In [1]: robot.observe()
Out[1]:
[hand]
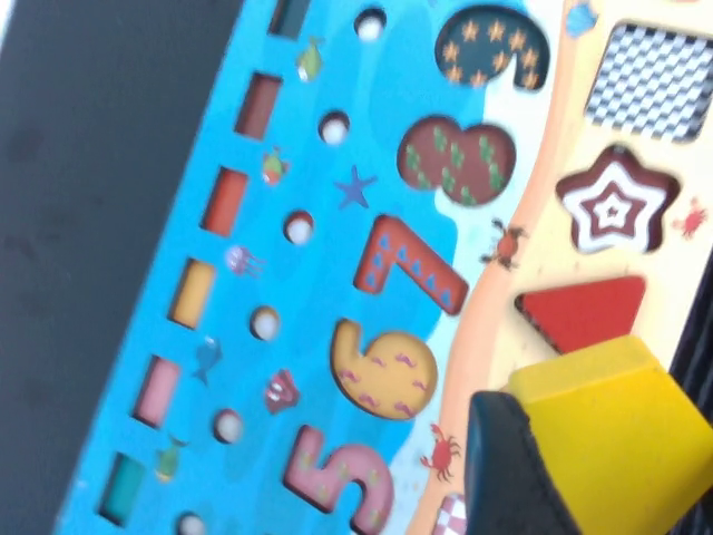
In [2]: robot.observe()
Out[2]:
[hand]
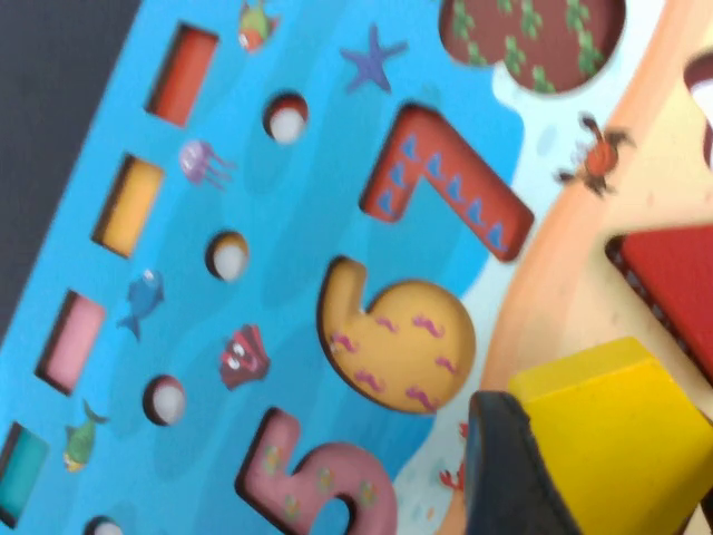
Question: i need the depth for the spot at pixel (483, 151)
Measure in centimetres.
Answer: about 14.8 cm

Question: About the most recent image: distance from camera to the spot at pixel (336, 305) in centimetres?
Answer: about 15.6 cm

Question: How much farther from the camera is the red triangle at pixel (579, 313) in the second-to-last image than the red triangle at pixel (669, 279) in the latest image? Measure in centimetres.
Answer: 6.9 cm

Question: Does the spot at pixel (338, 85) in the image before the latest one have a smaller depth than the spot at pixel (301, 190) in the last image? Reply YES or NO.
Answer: NO

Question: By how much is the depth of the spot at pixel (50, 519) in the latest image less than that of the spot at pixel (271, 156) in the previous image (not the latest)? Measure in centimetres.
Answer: 7.4 cm

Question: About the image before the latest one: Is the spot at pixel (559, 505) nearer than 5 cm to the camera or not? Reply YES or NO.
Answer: NO

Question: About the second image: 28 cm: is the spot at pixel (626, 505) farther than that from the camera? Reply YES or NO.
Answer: NO

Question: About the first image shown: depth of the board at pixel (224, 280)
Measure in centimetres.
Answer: about 24.5 cm

